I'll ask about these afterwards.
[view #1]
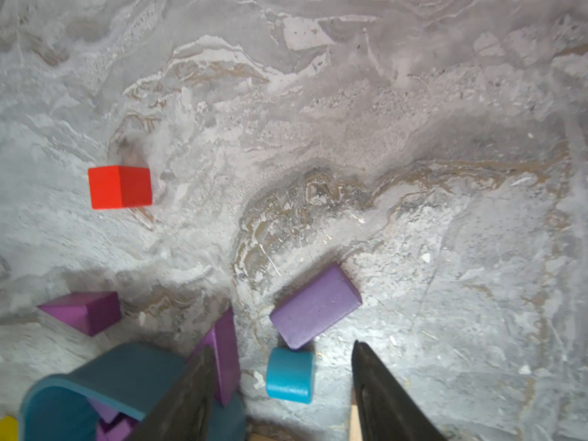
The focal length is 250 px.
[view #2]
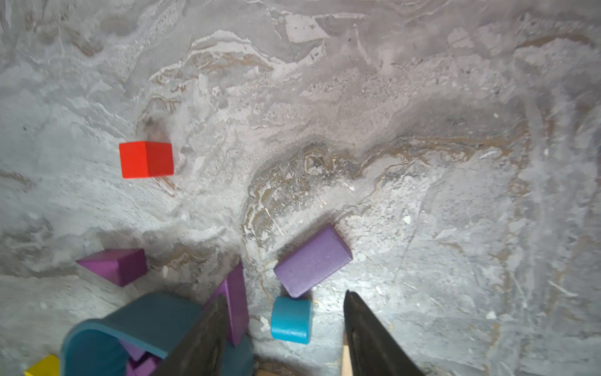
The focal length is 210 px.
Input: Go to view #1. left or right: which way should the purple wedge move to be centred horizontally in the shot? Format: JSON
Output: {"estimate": "right"}
